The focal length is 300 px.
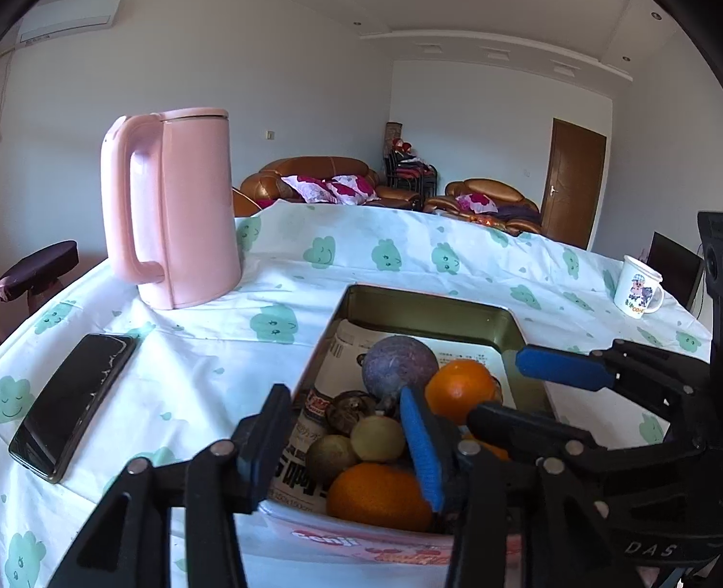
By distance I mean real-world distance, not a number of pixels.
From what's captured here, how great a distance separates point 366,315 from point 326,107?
12.019 ft

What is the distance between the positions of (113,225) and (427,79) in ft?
16.80

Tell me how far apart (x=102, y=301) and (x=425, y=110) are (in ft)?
16.31

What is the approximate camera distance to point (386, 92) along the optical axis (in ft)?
13.15

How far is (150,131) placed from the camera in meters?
0.19

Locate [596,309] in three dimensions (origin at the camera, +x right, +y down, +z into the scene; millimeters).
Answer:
(399, 16, 382)

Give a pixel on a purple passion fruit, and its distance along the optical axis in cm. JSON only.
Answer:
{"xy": [399, 366], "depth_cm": 17.0}

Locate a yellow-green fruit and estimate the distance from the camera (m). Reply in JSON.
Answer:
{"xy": [377, 438], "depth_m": 0.124}

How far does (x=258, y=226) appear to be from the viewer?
414 mm

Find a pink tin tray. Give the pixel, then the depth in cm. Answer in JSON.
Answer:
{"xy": [429, 306], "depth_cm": 25.8}

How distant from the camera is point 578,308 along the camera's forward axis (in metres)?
0.35

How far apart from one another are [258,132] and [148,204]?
277.1cm

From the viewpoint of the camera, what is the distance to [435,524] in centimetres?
9.6

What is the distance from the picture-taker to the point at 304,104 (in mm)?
2773

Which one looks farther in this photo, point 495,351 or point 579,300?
point 579,300

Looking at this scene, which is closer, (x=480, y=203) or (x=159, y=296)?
(x=159, y=296)

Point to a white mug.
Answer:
(637, 285)

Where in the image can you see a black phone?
(74, 402)

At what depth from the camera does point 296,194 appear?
2.46m

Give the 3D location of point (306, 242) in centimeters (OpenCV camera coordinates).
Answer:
(-7.8, -7.5, 41.9)

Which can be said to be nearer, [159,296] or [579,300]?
[159,296]

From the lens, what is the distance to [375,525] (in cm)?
8.6

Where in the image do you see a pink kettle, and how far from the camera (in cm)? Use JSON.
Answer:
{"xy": [174, 203], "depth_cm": 24.0}
